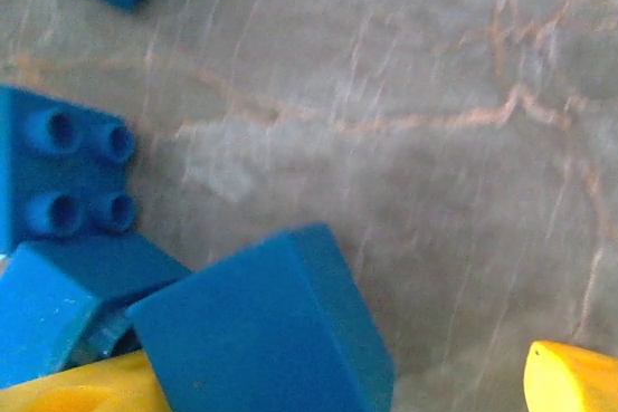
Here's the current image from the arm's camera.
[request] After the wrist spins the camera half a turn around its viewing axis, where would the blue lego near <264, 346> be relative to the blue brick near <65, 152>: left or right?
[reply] left
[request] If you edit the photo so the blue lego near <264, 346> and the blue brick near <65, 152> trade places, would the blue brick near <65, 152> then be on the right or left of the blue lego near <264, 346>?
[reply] right
